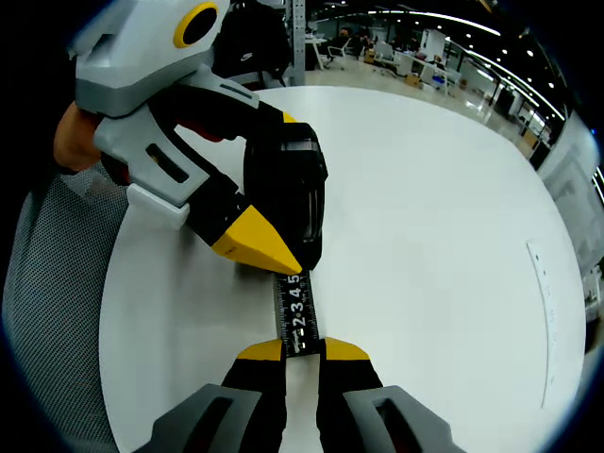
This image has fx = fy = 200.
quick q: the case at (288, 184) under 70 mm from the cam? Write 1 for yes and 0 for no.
0
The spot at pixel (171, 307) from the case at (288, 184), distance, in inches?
Approximately 5.2 in.
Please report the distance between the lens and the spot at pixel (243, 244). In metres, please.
About 0.089 m from the camera.
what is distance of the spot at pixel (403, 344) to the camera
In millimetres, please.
About 117 mm from the camera.
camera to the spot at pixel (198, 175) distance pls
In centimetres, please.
I'd say 8.0 cm.
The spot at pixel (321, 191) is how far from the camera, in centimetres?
9.8 cm from the camera.
